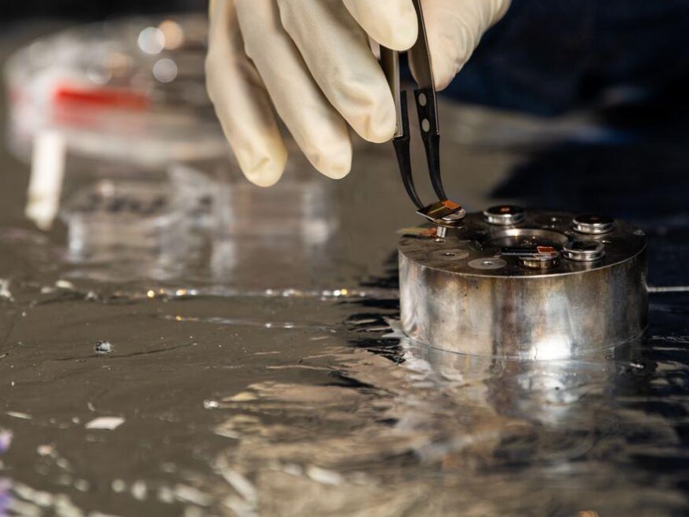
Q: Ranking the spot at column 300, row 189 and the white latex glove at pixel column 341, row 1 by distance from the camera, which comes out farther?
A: The spot at column 300, row 189.
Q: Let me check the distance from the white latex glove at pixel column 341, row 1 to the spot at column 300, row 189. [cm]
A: 11.7cm.
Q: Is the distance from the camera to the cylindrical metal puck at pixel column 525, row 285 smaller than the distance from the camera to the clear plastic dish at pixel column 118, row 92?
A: Yes.
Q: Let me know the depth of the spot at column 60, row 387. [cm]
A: 54.4cm.
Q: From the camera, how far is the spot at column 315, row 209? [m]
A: 0.695m.
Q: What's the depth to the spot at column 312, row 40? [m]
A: 0.597m.
